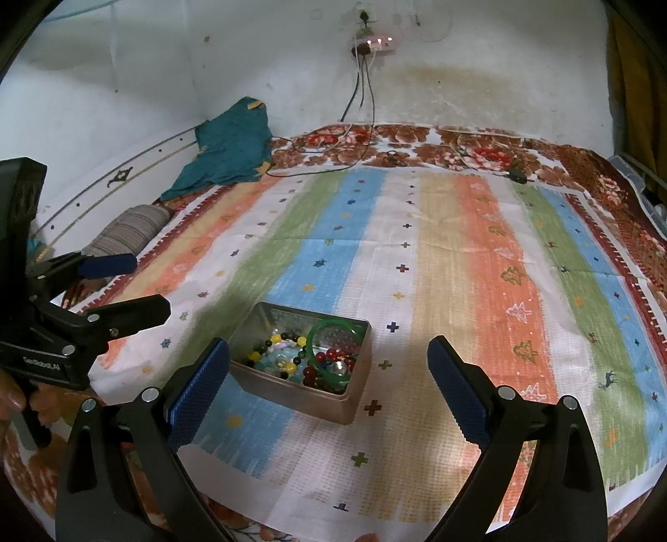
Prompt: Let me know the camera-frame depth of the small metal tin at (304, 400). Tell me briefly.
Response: About 21.7 centimeters.

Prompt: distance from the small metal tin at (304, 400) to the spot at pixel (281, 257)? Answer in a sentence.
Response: That's roughly 30.2 centimeters.

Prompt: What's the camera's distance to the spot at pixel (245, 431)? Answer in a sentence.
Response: The depth is 22.6 centimeters.

